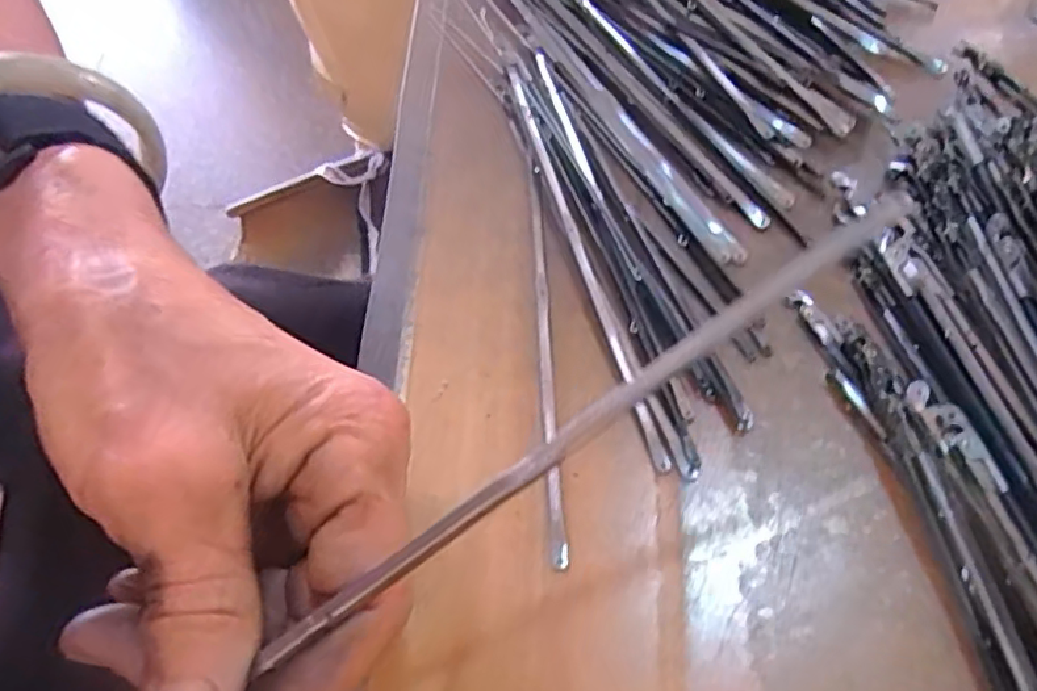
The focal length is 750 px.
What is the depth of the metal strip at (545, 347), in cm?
25.6
